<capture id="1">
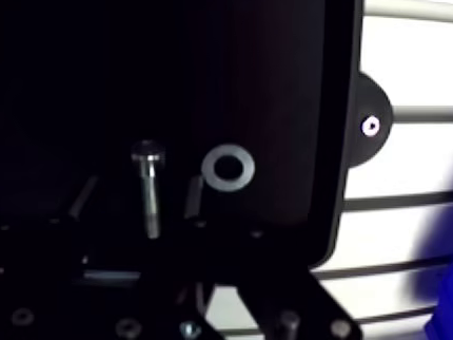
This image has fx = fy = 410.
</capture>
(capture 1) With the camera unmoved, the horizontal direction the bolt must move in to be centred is right.
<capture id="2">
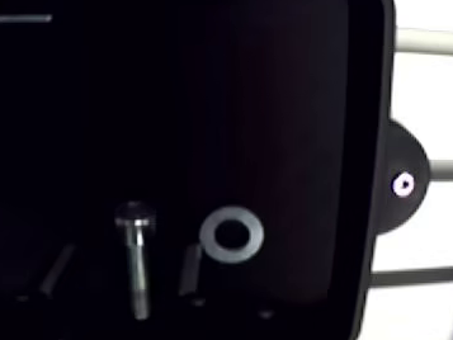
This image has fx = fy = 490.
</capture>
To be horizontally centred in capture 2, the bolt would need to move right.
